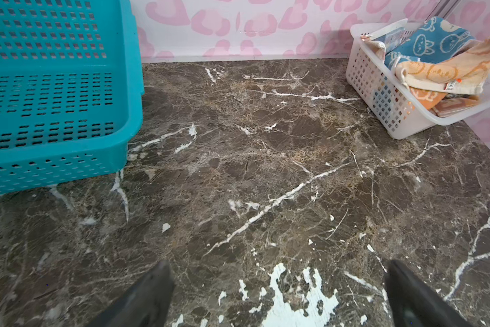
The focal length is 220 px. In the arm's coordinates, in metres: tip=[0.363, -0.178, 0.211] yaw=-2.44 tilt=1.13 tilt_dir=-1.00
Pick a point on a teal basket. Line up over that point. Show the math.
Teal basket: pixel (56, 82)
Spot straight below the gripper: (226, 306)
Error right in the picture ≈ -0.283 m
Error up in the picture ≈ 0.256 m
Picture right, in the arm's axes = (cos(yaw), sin(yaw)) = (cos(-2.44), sin(-2.44)) = (-0.764, -0.645)
Picture up, in the arm's axes = (-sin(yaw), cos(yaw)) = (0.645, -0.764)
Move = error right · picture right + error up · picture up = -0.283 · (-0.764, -0.645) + 0.256 · (0.645, -0.764) = (0.381, -0.013) m
New position = tip + move = (0.363, -0.178) + (0.381, -0.013) = (0.744, -0.191) m
Distance to move = √(0.381² + (-0.013)²) = 0.381 m
Already lined up (within 0.02 m)? 0.381 ≥ 0.02, so no
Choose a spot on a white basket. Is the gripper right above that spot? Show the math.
White basket: pixel (397, 108)
Spot straight below the gripper: (226, 306)
Error right in the picture ≈ 0.279 m
Error up in the picture ≈ 0.292 m
Picture right, in the arm's axes = (cos(yaw), sin(yaw)) = (cos(-2.44), sin(-2.44)) = (-0.764, -0.645)
Picture up, in the arm's axes = (-sin(yaw), cos(yaw)) = (0.645, -0.764)
Move = error right · picture right + error up · picture up = 0.279 · (-0.764, -0.645) + 0.292 · (0.645, -0.764) = (-0.025, -0.403) m
New position = tip + move = (0.363, -0.178) + (-0.025, -0.403) = (0.338, -0.581) m
Distance to move = √((-0.025)² + (-0.403)²) = 0.404 m
Lined up (within 0.02 m)? 0.404 ≥ 0.02, so no
